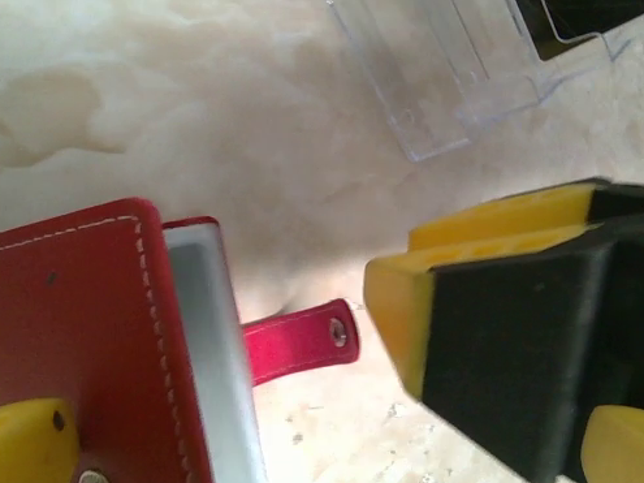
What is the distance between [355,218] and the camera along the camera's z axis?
8.56 inches

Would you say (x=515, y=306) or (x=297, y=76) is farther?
(x=297, y=76)

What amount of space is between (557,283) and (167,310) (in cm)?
7.5

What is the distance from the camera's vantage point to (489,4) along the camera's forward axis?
11.37 inches

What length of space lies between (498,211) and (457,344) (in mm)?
67

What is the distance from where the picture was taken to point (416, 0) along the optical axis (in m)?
0.251

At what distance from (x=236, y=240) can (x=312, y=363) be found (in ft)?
0.171

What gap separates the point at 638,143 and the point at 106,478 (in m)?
0.446

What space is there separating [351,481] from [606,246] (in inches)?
5.90

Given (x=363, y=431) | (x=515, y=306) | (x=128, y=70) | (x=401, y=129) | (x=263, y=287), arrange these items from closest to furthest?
(x=515, y=306) → (x=128, y=70) → (x=263, y=287) → (x=363, y=431) → (x=401, y=129)

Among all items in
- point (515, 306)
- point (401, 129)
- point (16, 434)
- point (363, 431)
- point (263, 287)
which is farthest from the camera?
point (401, 129)

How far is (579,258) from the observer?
98mm

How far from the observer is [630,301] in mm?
101

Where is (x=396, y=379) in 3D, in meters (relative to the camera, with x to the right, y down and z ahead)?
(0.033, 0.061, 0.225)

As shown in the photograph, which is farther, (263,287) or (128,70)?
(263,287)

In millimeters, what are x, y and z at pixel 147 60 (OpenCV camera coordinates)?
(-57, -59, 167)

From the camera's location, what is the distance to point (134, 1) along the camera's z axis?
16.6cm

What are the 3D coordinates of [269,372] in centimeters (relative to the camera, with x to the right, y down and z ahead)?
(-1.8, 4.7, 18.2)

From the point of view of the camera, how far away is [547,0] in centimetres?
21.3

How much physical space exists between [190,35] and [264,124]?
0.040 metres

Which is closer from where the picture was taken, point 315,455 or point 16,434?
point 16,434

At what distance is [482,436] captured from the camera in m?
0.120

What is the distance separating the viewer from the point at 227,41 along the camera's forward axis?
0.186 m
